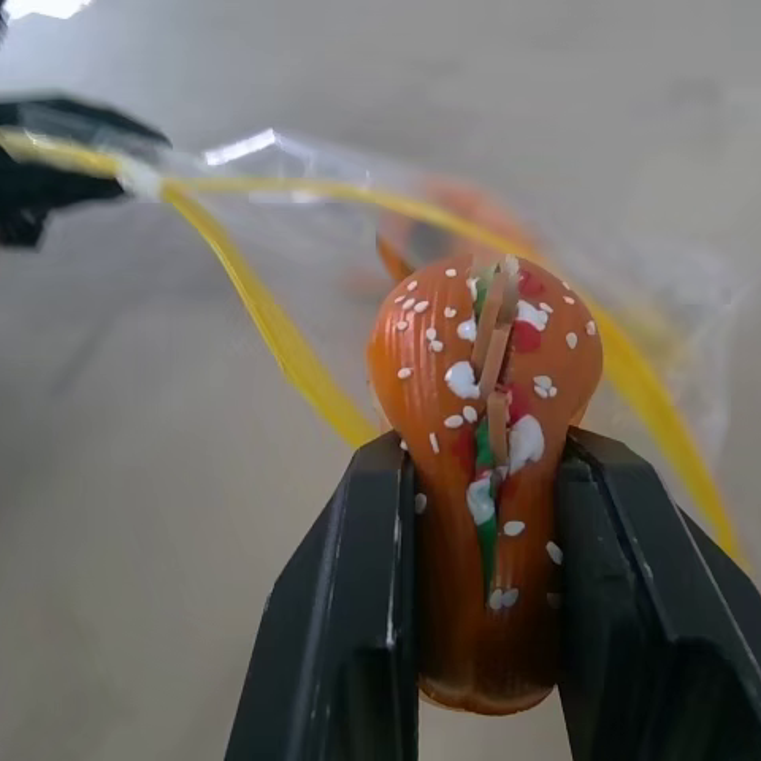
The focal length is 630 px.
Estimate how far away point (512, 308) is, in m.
0.084
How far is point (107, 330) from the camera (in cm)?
26.4
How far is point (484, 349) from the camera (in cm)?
7.9
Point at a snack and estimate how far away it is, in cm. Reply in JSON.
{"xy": [484, 355], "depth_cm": 7.9}
